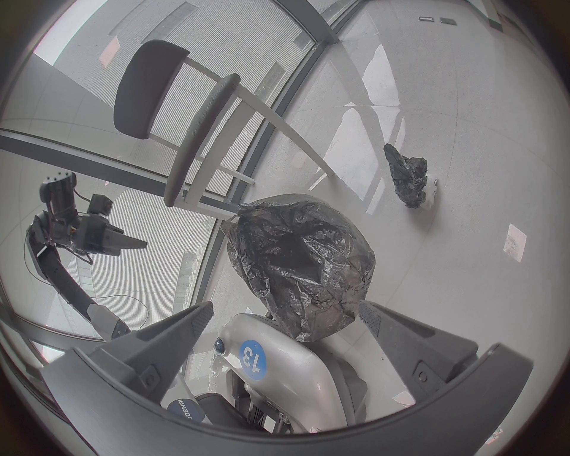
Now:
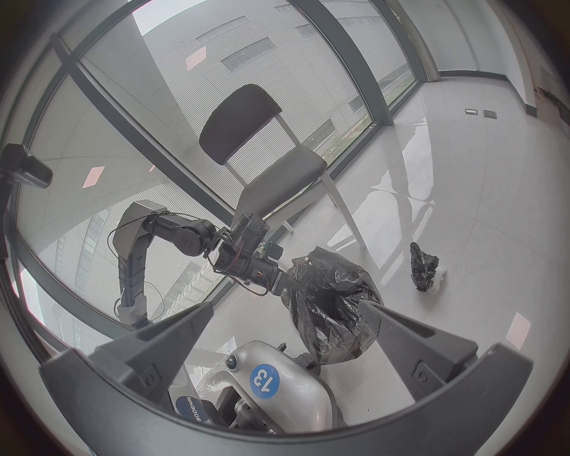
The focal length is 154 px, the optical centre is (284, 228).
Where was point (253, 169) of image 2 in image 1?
[183, 129]
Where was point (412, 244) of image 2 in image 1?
[386, 147]
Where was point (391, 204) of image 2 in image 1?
[352, 119]
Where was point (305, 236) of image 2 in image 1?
[269, 184]
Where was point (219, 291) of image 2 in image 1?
[206, 268]
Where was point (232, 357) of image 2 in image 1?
[218, 340]
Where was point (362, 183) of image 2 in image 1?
[316, 106]
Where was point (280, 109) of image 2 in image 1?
[187, 52]
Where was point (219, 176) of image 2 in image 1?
[153, 153]
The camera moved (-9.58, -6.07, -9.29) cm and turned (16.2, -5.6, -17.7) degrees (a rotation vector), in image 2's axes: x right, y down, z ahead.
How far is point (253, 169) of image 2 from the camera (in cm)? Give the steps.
In image 1: (183, 129)
Lens distortion: too large to triangulate
Depth by eye ≈ 85.8 cm
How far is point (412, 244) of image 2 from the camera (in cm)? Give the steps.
In image 1: (386, 147)
Lens distortion: too large to triangulate
Depth by eye ≈ 34.4 cm
